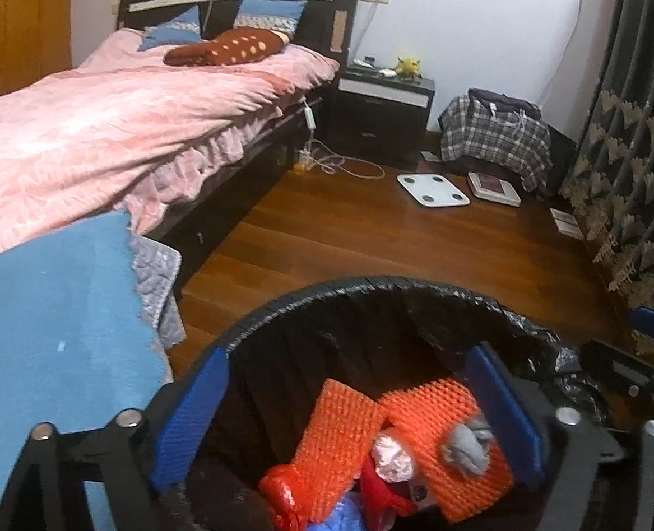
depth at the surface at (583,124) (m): 1.502
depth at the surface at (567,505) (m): 0.040
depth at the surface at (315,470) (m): 0.268
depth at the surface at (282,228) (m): 1.240
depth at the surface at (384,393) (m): 0.309
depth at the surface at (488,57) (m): 1.508
